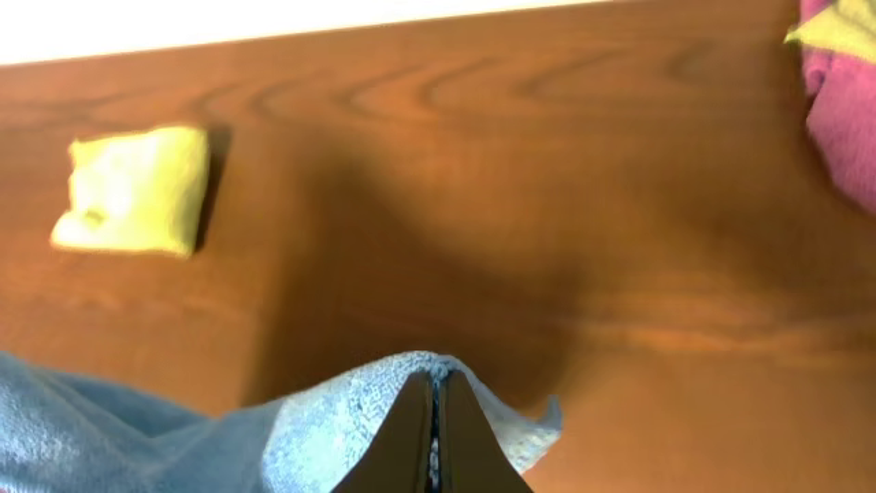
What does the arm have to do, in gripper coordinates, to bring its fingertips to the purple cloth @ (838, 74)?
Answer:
311 mm right / 49 mm up / 295 mm forward
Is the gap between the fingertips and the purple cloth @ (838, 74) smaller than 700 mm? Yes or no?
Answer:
yes
